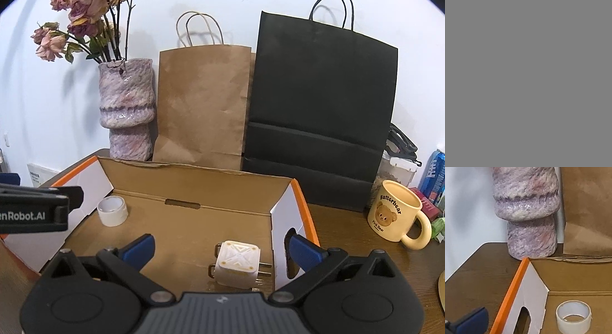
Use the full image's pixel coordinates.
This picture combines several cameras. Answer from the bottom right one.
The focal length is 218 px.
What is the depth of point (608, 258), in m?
0.302
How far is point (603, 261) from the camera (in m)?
0.301
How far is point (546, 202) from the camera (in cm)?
38.3
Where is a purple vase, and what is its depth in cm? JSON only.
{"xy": [526, 203], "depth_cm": 37.0}
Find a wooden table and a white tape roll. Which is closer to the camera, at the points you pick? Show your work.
Wooden table: pixel (466, 288), depth ~ 36.8 cm
White tape roll: pixel (573, 322), depth ~ 25.2 cm
Comparison: 25.2 < 36.8
Closer to the camera: white tape roll
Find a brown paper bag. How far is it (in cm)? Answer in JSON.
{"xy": [611, 189], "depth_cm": 38.2}
